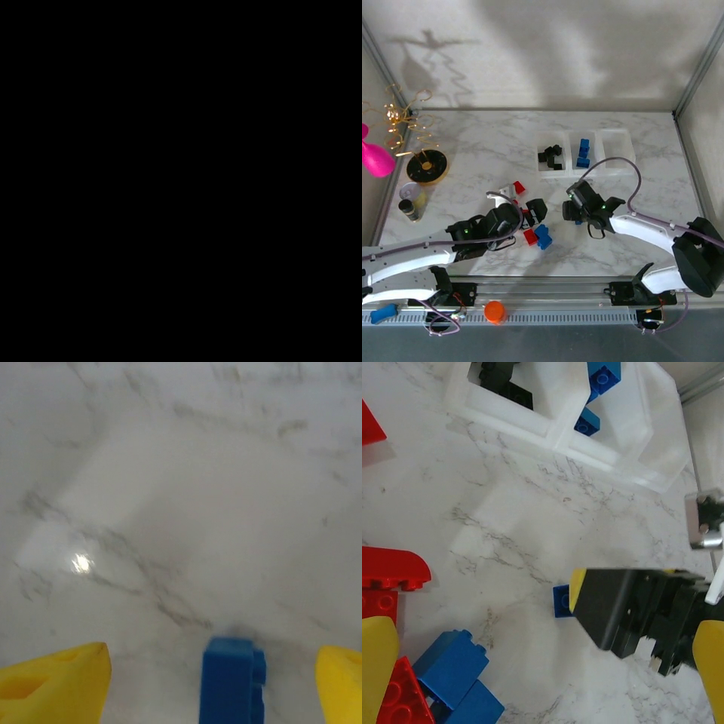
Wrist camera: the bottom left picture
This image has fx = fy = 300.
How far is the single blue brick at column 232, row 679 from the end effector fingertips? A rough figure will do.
2 cm
